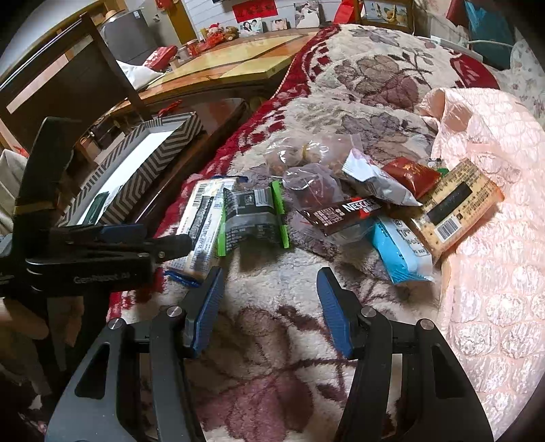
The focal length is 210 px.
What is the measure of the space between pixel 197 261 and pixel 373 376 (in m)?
0.165

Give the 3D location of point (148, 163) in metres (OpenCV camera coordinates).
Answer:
(-0.181, -0.088, 0.267)

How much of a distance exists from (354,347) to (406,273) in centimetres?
8.3

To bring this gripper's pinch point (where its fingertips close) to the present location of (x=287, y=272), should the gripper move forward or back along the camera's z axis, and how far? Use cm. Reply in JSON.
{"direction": "forward", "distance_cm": 4.9}

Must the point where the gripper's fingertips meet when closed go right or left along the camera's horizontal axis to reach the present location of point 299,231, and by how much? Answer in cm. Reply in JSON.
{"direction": "right", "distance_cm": 2.4}

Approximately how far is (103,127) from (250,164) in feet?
8.754

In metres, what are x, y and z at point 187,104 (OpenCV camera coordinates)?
(-0.321, -0.462, 0.681)

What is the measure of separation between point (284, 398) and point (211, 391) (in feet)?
0.208

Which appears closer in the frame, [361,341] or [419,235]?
[361,341]

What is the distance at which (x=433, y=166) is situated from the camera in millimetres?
178

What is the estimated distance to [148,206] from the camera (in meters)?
0.264

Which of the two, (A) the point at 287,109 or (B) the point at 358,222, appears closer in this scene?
(B) the point at 358,222

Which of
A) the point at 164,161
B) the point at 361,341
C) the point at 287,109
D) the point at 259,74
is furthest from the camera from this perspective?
the point at 259,74

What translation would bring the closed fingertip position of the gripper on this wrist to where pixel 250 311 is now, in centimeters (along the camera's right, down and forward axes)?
(-1.7, 3.9, 3.6)

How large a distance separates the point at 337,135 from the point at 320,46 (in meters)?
0.339

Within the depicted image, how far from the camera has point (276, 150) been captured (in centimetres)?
22.7

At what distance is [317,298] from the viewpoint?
16.0cm

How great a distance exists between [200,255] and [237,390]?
0.124 metres

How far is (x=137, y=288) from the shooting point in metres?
0.101

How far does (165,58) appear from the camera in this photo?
1.066 metres

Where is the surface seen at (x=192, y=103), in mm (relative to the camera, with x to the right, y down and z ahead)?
(-294, -453, 667)

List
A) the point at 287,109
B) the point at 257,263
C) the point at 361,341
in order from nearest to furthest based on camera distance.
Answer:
1. the point at 361,341
2. the point at 257,263
3. the point at 287,109

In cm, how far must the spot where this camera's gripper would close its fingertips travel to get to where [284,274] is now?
5.1

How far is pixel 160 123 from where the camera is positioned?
382 millimetres

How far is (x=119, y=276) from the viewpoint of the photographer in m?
0.092

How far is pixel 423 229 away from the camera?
0.490 feet

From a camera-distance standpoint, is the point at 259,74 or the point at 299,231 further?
the point at 259,74
